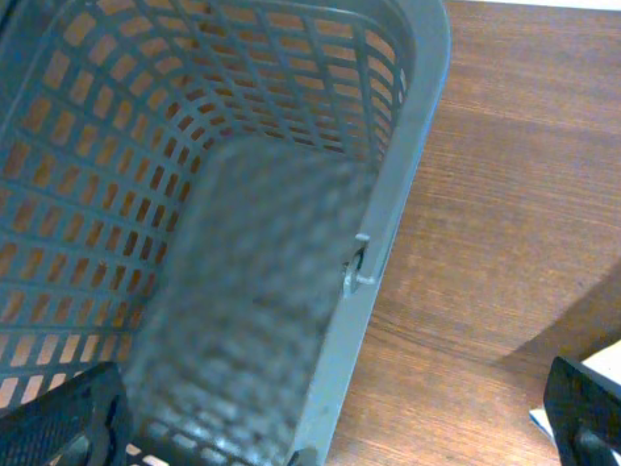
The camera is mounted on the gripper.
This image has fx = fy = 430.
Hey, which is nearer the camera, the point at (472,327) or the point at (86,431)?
point at (86,431)
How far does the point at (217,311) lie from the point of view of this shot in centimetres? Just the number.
48.4
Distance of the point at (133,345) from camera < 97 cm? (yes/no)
yes
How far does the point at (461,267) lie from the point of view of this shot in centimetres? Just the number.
44.9
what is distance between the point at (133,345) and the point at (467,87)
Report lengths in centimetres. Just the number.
48.6
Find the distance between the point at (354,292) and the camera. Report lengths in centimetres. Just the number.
18.9
